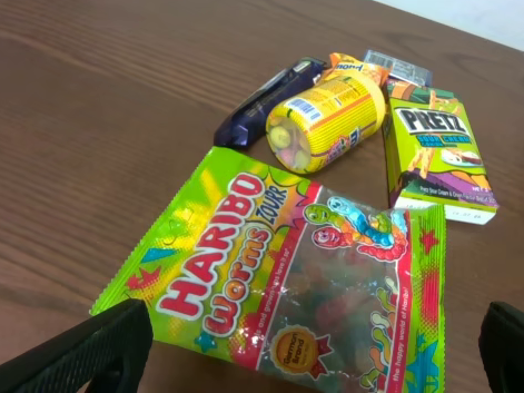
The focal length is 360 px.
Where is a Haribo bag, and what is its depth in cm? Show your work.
Position in the image: (287, 283)
Opposite edges: (144, 236), (442, 314)
Size in the image = sqrt((442 - 144)^2 + (314 - 236)^2) = 308 px
Physical size: about 18.4 cm
Depth = focal length * physical size / size in the image = 360 * 18.4 / 308 = 21.5 cm
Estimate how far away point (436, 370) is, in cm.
19.4
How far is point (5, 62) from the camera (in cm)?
30.3
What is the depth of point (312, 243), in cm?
22.9
